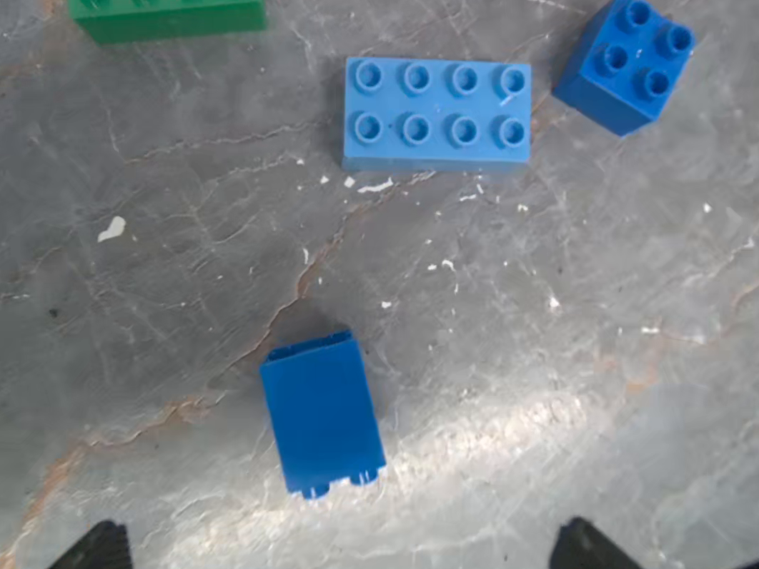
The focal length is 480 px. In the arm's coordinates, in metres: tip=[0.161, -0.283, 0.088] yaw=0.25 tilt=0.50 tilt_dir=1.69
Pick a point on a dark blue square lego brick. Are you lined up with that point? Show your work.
Dark blue square lego brick: pixel (320, 405)
Spot straight below the gripper: (324, 449)
Gap right in the image ≈ -0.001 m
Gap up in the image ≈ 0.013 m
Image right, in the arm's axes = (cos(yaw), sin(yaw)) = (cos(0.25), sin(0.25)) = (0.969, 0.247)
Image up, in the arm's axes = (-sin(yaw), cos(yaw)) = (-0.247, 0.969)
Move = gap right * image right + gap up * image up = -0.001 * (0.969, 0.247) + 0.013 * (-0.247, 0.969) = (-0.004, 0.012) m
Target = tip + move = (0.161, -0.283) + (-0.004, 0.012) = (0.157, -0.271) m
Distance to move = sqrt((-0.004)^2 + 0.012^2) = 0.013 m
Lined up (within 0.02 m)? 0.013 < 0.02, so yes
